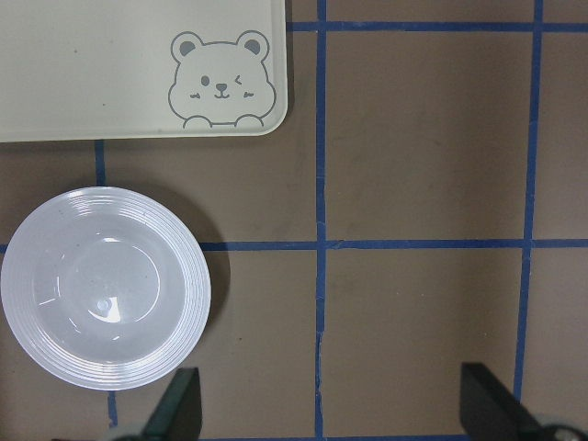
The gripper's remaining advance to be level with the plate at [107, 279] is 31.6 centimetres.
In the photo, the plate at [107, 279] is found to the left of the gripper.
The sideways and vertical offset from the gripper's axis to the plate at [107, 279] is 22.5 centimetres left and 4.4 centimetres down.
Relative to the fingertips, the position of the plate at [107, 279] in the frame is higher.
